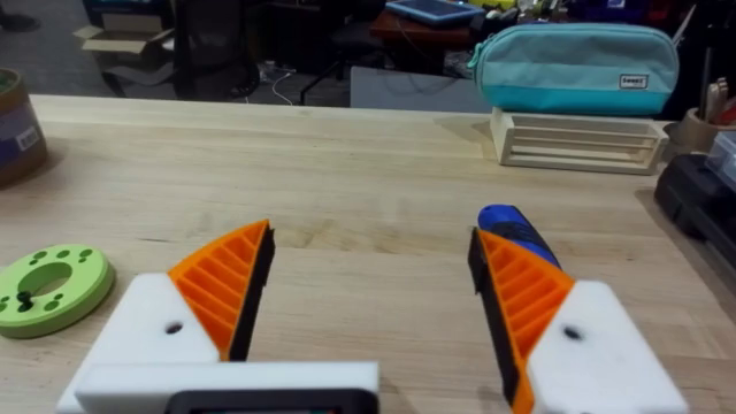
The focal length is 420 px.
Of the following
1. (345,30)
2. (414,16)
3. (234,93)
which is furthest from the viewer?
(345,30)

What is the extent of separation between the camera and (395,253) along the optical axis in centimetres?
40.4

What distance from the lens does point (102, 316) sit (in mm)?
341

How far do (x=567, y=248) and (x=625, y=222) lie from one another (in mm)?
87

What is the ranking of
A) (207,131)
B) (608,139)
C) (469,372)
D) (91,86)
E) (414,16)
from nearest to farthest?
1. (469,372)
2. (608,139)
3. (207,131)
4. (414,16)
5. (91,86)

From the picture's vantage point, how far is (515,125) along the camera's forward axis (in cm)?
51.2

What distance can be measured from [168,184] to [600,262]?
467mm

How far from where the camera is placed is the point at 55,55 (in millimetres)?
3579

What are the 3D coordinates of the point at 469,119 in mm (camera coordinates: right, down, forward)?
(144, -123, 627)

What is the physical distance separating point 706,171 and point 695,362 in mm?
200

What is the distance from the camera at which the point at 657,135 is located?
49.7 cm

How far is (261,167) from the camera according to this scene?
0.518m

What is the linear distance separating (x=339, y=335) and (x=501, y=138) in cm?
32.5

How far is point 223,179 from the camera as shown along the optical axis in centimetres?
49.7

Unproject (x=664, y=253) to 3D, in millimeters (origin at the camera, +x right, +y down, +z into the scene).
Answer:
(284, 51, 410)

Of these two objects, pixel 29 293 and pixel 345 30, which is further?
pixel 345 30

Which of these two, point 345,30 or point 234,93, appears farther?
point 345,30

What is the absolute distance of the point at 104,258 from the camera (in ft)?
1.206

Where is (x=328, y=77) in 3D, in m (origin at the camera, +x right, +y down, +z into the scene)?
(-0.299, -0.831, 2.823)

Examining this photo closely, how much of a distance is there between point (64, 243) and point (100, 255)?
0.074 meters

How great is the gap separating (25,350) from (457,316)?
0.332 meters

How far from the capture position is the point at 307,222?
43.8cm

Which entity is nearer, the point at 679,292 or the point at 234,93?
the point at 679,292
